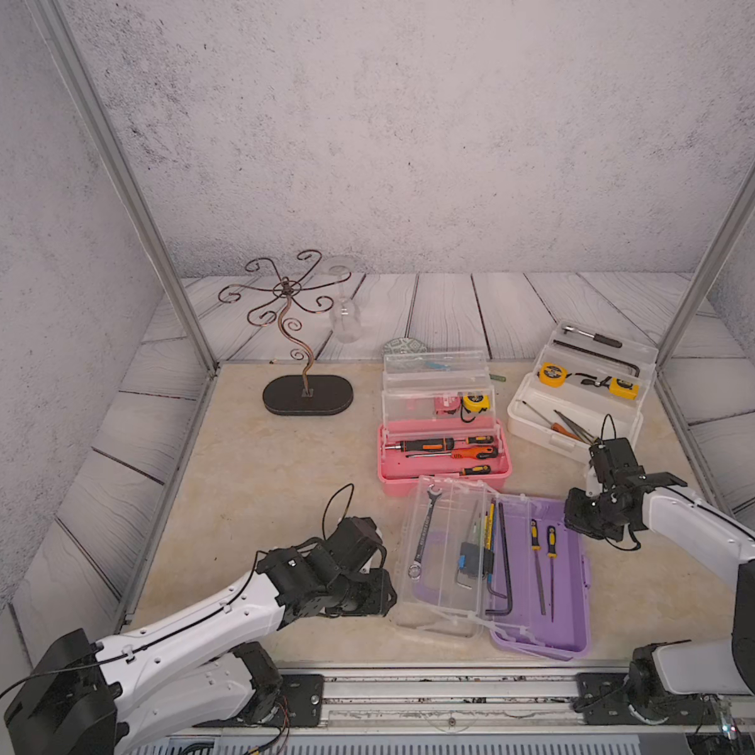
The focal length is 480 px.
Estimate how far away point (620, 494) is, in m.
0.66
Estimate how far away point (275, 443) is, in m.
1.08
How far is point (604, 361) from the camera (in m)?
1.08
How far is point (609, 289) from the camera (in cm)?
111.2
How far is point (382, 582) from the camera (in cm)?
70.7
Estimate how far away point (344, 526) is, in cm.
63.8
